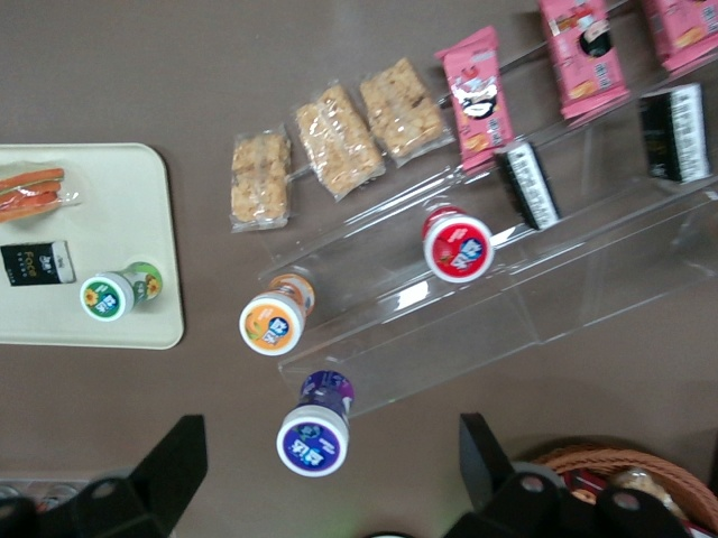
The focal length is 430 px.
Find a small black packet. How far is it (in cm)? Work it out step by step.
Position in the image: (36, 263)
Opposite edges: (36, 243), (39, 285)
Size in the image = √((39 - 36)² + (285 - 243)²) = 42 px
Real size ≈ 5.3 cm
Distance = focal length · real size / size in the image = 430 · 5.3 / 42 = 54.3 cm
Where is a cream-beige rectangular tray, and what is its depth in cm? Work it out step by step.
Position in the image: (136, 202)
Opposite edges: (92, 144), (92, 345)
Size in the image = 345 - 144 = 201 px
Real size ≈ 27.0 cm
Distance = focal length · real size / size in the image = 430 · 27.0 / 201 = 57.8 cm
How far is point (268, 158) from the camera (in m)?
0.473
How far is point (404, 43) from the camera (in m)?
0.466
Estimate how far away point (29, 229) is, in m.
0.558
